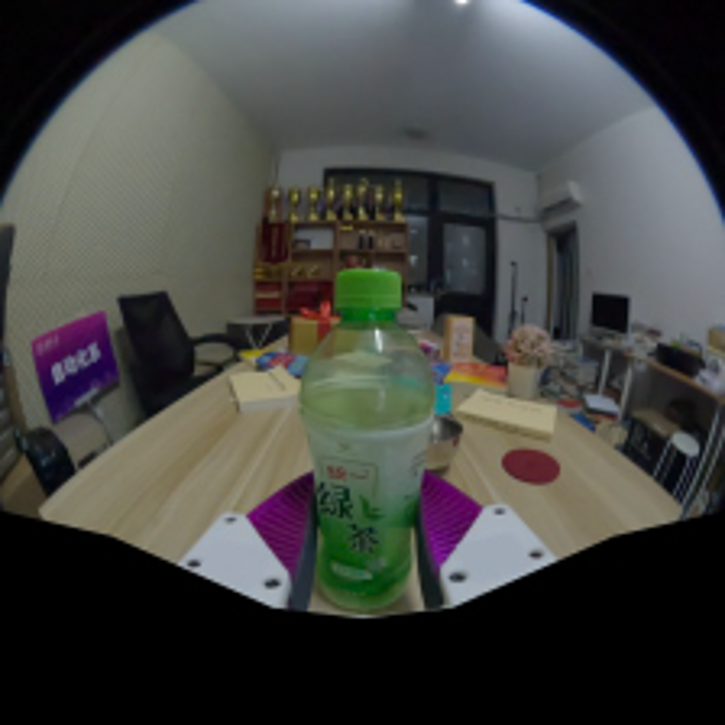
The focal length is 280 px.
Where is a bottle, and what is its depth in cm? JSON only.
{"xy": [367, 393], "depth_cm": 9.2}
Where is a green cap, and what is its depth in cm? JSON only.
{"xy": [357, 289], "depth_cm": 10.1}
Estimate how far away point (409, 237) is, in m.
3.023
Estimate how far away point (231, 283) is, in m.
2.403
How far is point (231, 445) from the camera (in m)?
0.347
